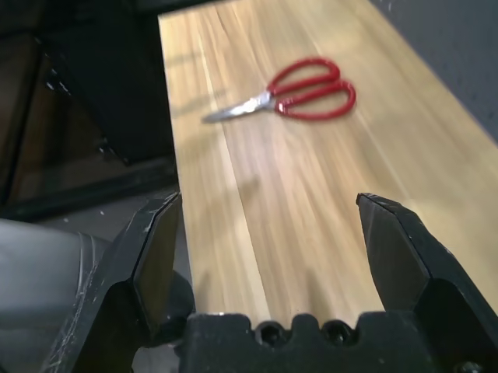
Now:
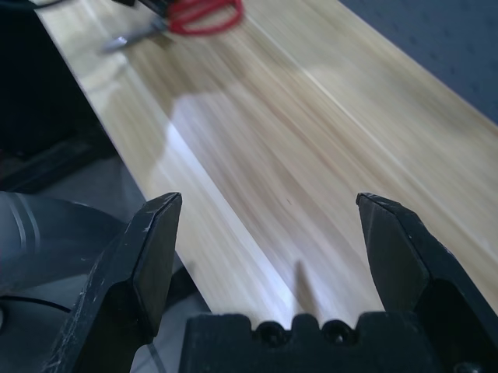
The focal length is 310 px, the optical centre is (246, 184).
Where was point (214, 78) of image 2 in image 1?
[303, 175]
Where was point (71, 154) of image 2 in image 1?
[165, 172]
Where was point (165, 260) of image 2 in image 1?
on the gripper
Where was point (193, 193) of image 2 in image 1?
hidden
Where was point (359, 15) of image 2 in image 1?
out of view
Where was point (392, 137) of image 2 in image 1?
out of view
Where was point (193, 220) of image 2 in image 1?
hidden
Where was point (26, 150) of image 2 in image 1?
[130, 158]
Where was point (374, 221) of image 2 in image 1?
on the gripper
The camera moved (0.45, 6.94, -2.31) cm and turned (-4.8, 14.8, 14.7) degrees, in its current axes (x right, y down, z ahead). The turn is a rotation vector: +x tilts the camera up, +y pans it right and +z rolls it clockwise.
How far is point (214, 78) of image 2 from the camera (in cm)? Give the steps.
Same point in image 1: (303, 175)
Lens distortion: small
With the camera's turn undone = (303, 175) rotated by (4.8, -14.8, -14.7) degrees = (216, 145)
Shift in y = 145 - 78 = 67 px
Pixels from centre = 145 - 184 = -39 px
Depth = (focal length × move down - pixels from centre × move ahead) / shift = (310 × 6.94 - (-39) × (-2.31)) / 67 = (2151.4 - 90.09) / 67 = 2061.31 / 67 = 30.8 cm
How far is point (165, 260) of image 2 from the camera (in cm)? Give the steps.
Same point in image 1: it moves with the camera, so can't triangulate
Depth ≈ 10.6 cm
